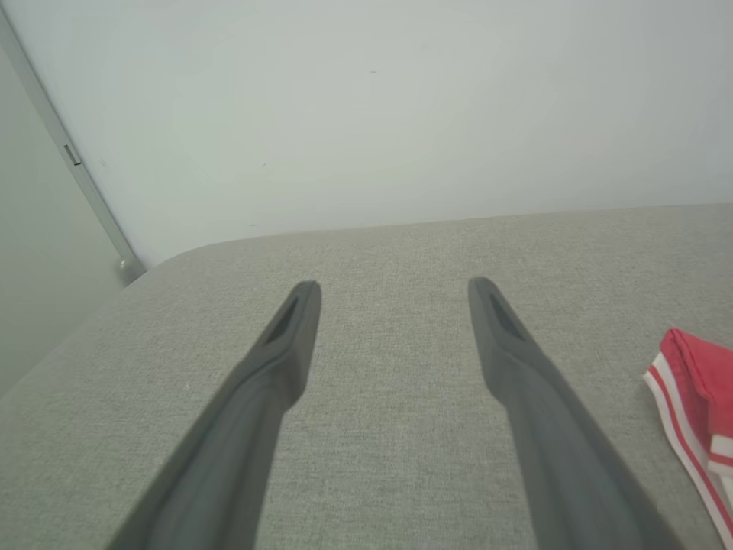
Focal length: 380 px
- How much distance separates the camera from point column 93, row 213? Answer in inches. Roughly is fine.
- 29 inches
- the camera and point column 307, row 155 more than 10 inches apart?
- Yes
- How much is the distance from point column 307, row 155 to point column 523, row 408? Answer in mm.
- 615 millimeters
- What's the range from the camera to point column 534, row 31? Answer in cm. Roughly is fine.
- 46 centimeters
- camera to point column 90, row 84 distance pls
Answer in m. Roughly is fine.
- 0.63 meters
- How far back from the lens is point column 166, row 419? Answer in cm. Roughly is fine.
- 26 centimeters
